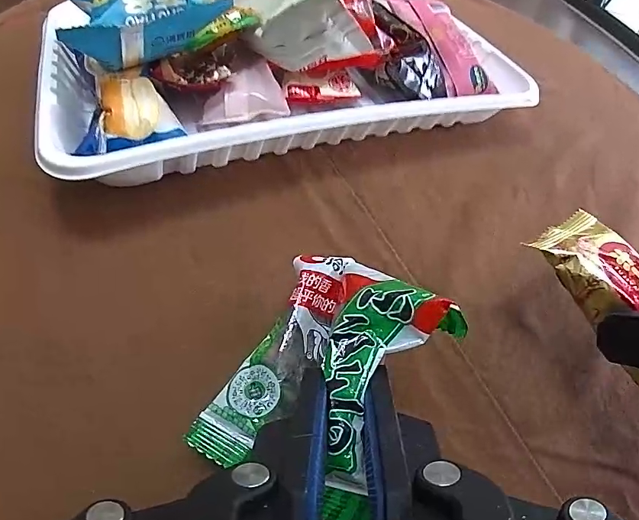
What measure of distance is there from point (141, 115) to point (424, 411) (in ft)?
0.495

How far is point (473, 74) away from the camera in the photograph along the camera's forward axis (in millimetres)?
252

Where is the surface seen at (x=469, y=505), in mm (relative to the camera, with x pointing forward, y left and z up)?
(66, -24, -39)

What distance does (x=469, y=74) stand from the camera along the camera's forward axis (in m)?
0.251

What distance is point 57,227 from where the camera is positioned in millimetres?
166

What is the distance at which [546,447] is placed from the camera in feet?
0.448

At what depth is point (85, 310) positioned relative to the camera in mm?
146

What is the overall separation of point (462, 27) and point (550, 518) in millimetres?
308

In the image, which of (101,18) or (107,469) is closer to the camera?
(107,469)

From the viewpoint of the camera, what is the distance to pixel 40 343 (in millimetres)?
136

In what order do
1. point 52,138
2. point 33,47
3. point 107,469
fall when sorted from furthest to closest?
point 33,47
point 52,138
point 107,469

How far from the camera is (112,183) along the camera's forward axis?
0.571 ft

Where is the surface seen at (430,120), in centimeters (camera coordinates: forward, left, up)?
(22.3, -5.4, 6.9)

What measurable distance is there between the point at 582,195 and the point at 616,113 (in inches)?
5.41

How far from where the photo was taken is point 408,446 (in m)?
0.087

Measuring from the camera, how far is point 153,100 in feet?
0.589

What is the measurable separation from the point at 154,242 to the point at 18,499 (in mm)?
103

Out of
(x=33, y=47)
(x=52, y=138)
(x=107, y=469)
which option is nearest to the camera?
(x=107, y=469)

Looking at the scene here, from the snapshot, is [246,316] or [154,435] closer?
[154,435]

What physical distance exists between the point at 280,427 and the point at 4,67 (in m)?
0.282

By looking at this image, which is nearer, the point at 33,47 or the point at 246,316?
the point at 246,316

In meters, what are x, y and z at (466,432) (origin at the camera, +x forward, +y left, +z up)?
(0.138, -0.046, -0.055)

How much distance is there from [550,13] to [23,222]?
2.495 metres
